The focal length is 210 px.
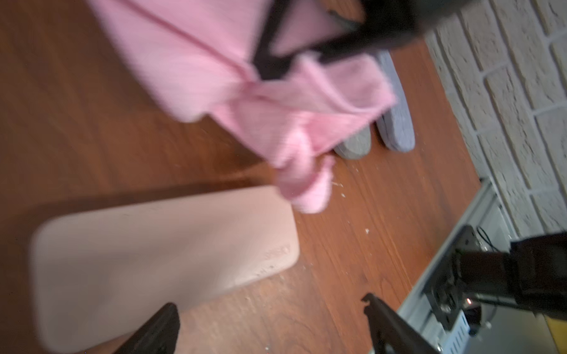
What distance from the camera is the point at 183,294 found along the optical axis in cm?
13.8

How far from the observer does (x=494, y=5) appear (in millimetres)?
450

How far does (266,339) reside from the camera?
0.18 m

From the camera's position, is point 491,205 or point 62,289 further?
point 491,205

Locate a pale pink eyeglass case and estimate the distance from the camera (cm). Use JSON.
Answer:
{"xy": [160, 263], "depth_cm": 13.4}

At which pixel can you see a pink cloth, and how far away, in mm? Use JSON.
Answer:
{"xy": [272, 100], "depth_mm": 112}

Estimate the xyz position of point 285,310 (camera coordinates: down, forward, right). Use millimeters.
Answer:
(117, 195, 1)

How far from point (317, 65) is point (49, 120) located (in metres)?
0.17

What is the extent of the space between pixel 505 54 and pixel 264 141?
0.62 m

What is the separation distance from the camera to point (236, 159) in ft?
0.65

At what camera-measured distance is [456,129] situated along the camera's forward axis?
1.616ft

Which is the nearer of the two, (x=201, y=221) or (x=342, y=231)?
(x=201, y=221)

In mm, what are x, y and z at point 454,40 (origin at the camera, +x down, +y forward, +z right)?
(-295, 509, 393)

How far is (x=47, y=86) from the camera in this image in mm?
138

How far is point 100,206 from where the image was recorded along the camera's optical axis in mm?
140

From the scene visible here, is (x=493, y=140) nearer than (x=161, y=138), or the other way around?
(x=161, y=138)

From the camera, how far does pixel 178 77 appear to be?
10.2 centimetres

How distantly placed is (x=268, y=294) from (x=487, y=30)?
25.69 inches

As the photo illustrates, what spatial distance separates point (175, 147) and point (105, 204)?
61mm
